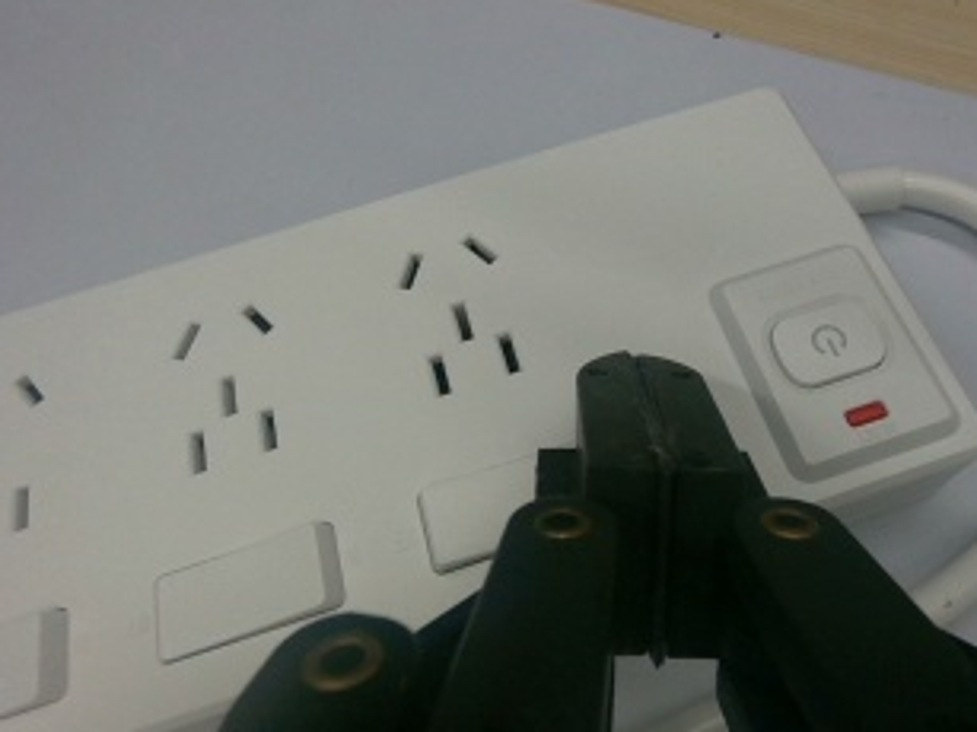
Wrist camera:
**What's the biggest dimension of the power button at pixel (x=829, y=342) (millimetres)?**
Around 17 millimetres

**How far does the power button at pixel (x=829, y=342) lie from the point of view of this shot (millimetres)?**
Around 116 millimetres

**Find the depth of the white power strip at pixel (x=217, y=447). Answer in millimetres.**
Around 120 millimetres

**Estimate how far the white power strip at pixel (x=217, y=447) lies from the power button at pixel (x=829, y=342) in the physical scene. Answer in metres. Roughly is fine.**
Around 0.11 metres

